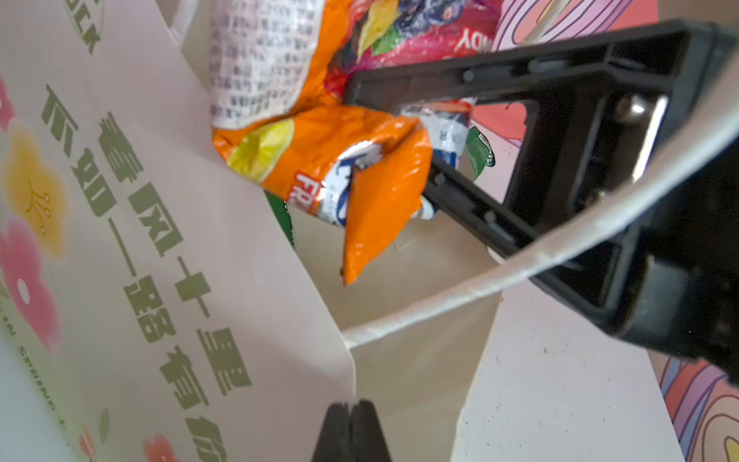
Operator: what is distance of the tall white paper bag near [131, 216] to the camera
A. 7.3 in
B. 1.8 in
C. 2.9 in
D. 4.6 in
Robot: D
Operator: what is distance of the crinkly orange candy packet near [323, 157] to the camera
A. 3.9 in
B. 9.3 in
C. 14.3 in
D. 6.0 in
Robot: A
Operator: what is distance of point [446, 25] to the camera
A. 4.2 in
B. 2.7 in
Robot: A
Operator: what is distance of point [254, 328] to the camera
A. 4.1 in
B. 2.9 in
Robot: A
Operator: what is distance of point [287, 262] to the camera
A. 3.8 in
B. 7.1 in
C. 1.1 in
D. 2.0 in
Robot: A
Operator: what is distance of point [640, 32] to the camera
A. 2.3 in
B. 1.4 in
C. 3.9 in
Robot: C
